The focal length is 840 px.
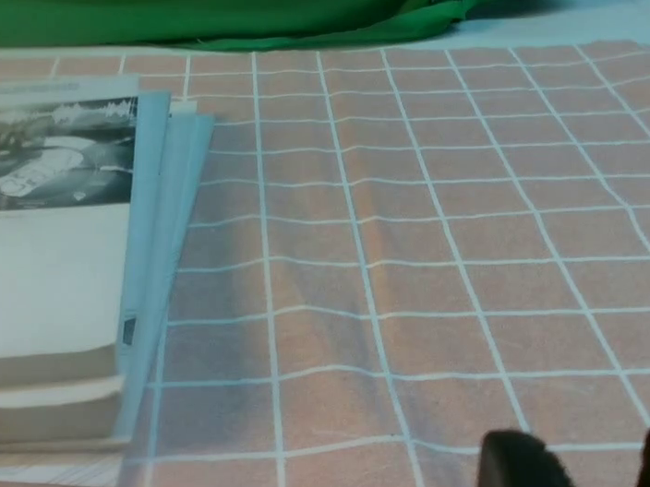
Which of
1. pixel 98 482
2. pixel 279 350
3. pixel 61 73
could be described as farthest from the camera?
pixel 61 73

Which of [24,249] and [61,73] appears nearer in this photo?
[24,249]

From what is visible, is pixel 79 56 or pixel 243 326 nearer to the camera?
pixel 243 326

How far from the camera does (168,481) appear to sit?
10.72 inches

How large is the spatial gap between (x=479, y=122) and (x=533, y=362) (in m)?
0.21

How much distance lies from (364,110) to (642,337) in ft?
0.77

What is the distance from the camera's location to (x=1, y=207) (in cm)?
32.9

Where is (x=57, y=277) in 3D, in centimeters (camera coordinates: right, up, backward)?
(-9.4, -1.2, -28.9)

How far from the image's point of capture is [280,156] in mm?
464

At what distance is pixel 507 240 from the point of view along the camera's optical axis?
401 millimetres

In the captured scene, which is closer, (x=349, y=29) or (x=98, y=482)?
(x=98, y=482)

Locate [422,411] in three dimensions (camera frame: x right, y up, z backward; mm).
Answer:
(36, -62, -306)

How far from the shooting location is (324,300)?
0.36 metres

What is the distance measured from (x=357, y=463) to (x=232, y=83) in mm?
327

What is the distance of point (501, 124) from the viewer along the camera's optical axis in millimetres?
499

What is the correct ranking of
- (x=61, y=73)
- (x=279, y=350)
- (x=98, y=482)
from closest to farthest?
(x=98, y=482), (x=279, y=350), (x=61, y=73)

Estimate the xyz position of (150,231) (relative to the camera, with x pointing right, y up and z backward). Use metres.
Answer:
(-0.071, 0.005, -0.338)

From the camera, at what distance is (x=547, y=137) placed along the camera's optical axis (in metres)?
0.48

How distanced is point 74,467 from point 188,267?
0.12 meters

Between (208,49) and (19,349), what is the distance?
0.38 metres

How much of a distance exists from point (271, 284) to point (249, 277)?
11 mm

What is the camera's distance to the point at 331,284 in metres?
0.37

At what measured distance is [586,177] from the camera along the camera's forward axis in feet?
1.48
